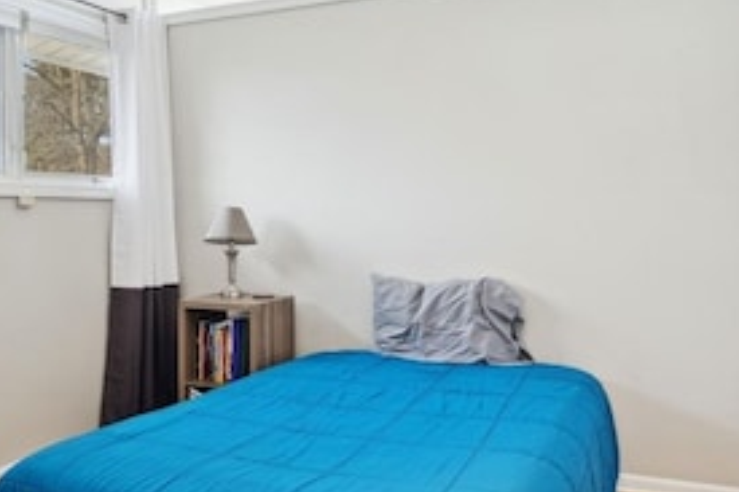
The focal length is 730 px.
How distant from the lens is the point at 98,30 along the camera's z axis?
3.60m

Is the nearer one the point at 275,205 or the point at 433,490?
the point at 433,490

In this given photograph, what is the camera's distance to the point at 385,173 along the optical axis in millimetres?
3492

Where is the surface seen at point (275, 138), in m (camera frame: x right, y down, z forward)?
(-0.49, -0.56, 3.71)

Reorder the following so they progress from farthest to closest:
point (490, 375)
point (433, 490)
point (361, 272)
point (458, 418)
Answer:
point (361, 272)
point (490, 375)
point (458, 418)
point (433, 490)

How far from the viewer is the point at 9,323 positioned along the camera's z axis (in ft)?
10.3

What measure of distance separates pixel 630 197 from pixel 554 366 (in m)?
0.77

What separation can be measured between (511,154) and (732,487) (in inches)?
63.1

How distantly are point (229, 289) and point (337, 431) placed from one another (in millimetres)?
1639

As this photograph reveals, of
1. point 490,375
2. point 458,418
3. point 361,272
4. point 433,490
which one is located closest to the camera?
point 433,490

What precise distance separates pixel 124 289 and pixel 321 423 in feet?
5.91

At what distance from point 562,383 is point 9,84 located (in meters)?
2.68

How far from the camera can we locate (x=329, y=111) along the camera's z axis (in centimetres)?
359

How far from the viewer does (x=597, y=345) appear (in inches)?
124

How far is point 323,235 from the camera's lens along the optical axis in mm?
3635

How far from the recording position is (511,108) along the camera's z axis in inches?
128

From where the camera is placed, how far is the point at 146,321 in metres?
3.66

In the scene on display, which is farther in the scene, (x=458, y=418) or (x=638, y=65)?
(x=638, y=65)

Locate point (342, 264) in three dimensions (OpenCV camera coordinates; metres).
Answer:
(-0.14, 0.09, 3.61)

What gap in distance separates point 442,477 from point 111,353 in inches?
93.8

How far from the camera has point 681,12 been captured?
2.98 meters

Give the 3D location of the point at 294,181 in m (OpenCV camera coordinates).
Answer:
(-0.39, -0.34, 3.69)

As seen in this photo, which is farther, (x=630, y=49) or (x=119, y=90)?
(x=119, y=90)
